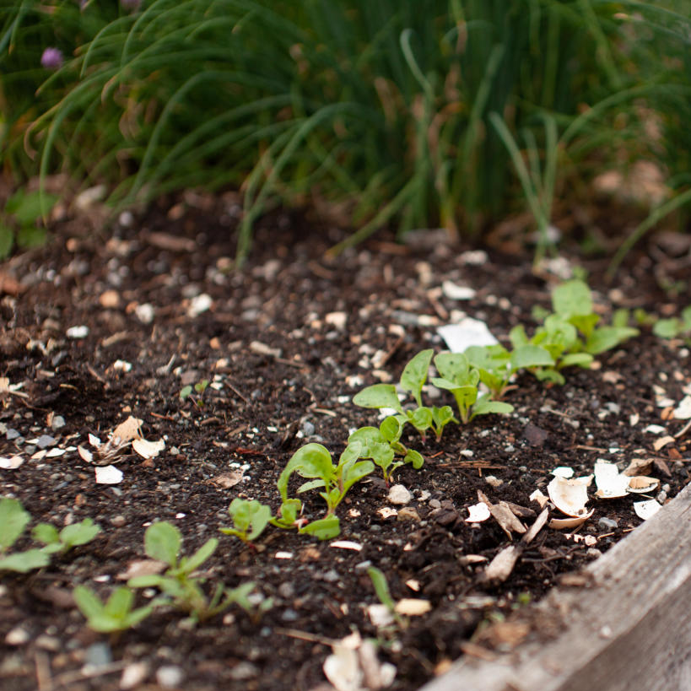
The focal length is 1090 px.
Q1. How far from the camera would you say the crushed eggshell at (466,335) is?
[A] 5745 mm
[B] 1409 mm
[C] 698 mm
[D] 2845 mm
A1. [C]

Q2. Determine whether point (318,283) is positioned farther from the camera than the green seedling at (186,574).
[A] Yes
[B] No
A2. [A]

Q3. Is it point (588,434) or point (9,78) that's farther from the camera?
[A] point (9,78)
[B] point (588,434)
A3. [A]

Q4. Please estimate how far the green seedling at (186,574) lies from point (318,283).
[A] 318 mm
[B] 205 mm
A4. [A]

Q5. For this image, determine the depth of point (175,76).
[A] 1514 mm
[B] 779 mm
A5. [B]

